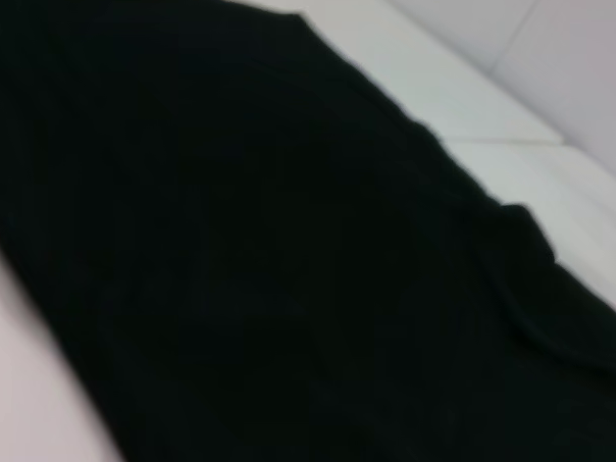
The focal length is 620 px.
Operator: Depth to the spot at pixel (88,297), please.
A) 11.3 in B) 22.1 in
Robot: A) 11.3 in
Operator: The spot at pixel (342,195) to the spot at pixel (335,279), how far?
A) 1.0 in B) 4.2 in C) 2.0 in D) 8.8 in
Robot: B) 4.2 in
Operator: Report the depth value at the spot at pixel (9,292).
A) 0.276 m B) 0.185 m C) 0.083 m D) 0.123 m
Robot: A) 0.276 m
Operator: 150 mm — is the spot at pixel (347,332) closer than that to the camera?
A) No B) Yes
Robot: A) No
